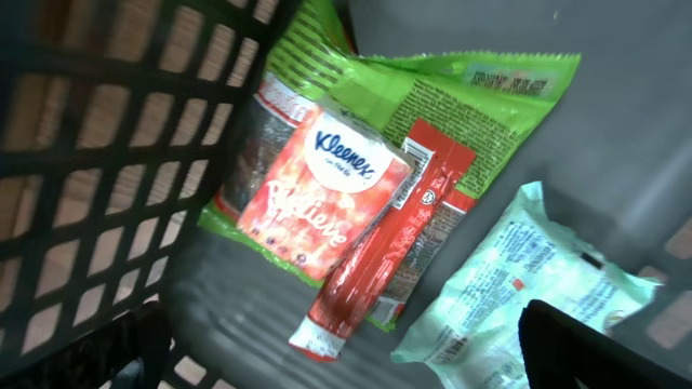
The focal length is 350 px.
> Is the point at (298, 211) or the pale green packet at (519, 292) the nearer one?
point at (298, 211)
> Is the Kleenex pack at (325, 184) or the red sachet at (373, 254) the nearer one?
Kleenex pack
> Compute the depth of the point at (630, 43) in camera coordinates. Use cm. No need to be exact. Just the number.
17
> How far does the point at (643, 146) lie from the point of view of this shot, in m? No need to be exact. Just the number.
0.18
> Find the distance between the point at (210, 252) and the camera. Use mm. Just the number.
241
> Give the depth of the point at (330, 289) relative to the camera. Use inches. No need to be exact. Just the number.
8
